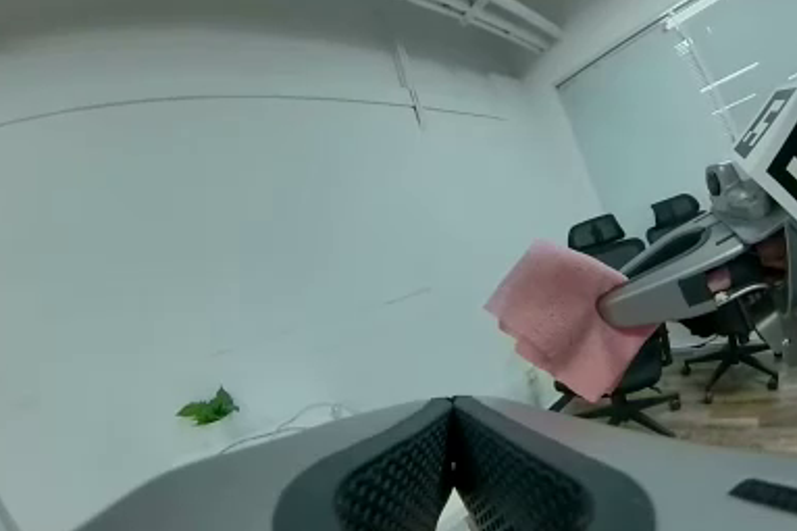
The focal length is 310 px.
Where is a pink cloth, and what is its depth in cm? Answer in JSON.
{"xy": [544, 305], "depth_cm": 21.1}
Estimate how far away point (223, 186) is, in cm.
113.3
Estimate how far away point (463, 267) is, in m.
1.754
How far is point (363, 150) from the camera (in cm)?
157.0
